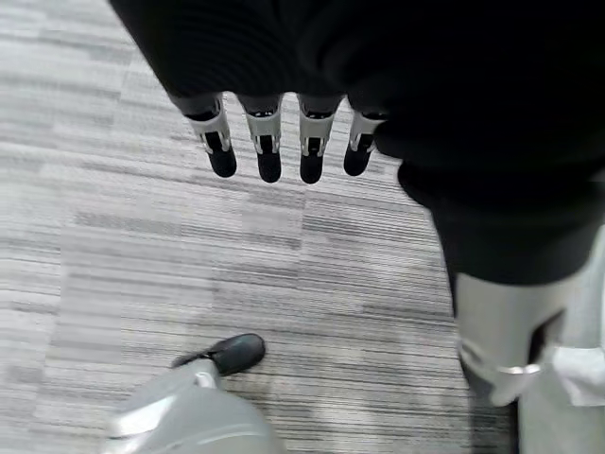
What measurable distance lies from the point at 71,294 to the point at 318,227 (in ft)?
1.727

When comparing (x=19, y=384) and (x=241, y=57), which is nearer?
(x=241, y=57)

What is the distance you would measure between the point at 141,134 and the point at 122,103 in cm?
9.5

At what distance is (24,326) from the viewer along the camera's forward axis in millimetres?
579

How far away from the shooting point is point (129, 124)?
2.266 ft

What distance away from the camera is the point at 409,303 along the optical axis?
2.198 ft

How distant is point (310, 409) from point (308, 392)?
1.26 inches

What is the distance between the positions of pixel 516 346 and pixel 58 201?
2.697 feet

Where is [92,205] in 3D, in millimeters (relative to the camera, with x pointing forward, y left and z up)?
(641, 466, 86)

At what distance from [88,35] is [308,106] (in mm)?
934

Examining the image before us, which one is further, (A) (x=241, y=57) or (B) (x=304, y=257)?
(B) (x=304, y=257)

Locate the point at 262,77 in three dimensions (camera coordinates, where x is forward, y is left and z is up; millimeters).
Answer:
(73, 11, 42)

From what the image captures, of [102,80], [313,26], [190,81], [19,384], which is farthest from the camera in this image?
[102,80]

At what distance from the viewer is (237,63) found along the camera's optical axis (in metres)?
0.068

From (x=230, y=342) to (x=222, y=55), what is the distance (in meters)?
0.590

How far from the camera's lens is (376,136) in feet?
0.209

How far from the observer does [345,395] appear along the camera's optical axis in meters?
0.613

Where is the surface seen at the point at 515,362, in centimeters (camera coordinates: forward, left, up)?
(7.7, -5.4, -3.0)

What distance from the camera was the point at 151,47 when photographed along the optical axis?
0.067 m

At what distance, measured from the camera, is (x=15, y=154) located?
2.128ft

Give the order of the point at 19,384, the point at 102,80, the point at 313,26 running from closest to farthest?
the point at 313,26 → the point at 19,384 → the point at 102,80

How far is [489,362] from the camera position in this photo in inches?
3.24

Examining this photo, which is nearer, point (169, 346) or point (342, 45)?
point (342, 45)
